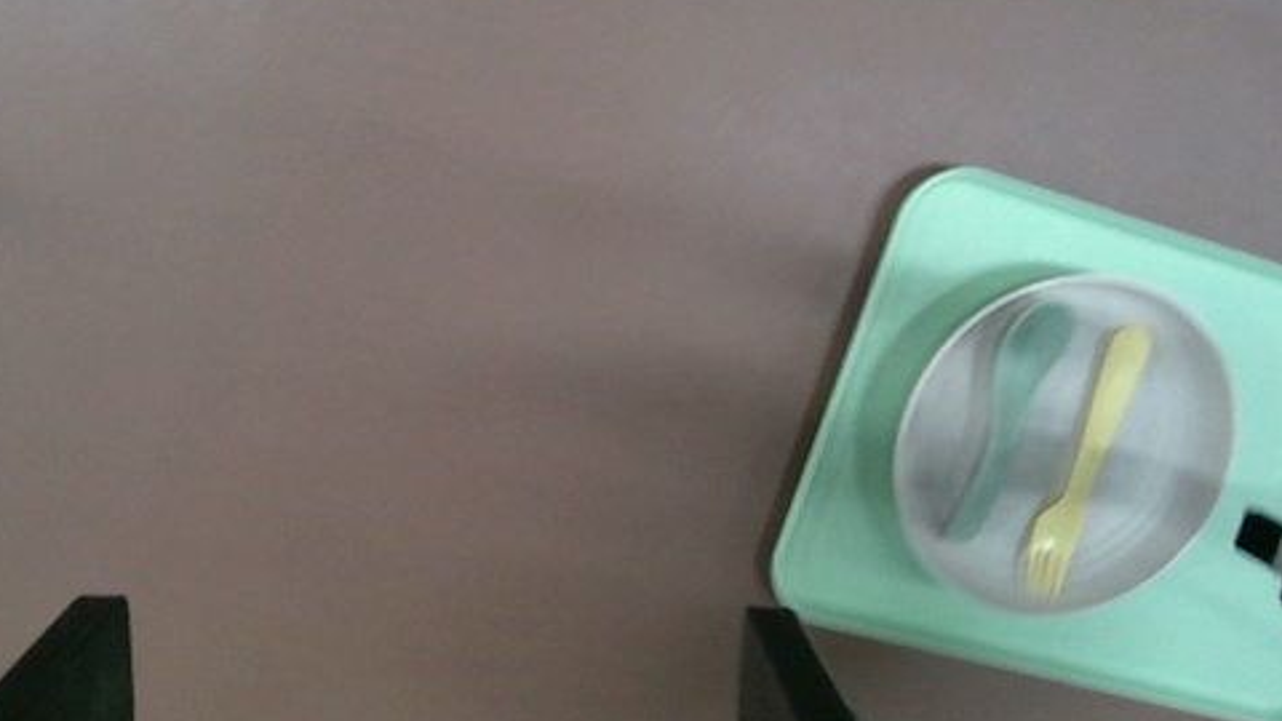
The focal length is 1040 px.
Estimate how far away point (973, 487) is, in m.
0.569
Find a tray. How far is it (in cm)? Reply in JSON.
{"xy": [1203, 642], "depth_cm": 61.7}
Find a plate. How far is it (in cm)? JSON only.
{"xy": [1168, 463], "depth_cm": 58.4}
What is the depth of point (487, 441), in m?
0.556
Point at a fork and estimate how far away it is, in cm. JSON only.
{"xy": [1056, 535], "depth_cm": 58.5}
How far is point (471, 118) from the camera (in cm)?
52.4
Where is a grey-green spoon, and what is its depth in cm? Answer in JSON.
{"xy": [1037, 335], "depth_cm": 55.8}
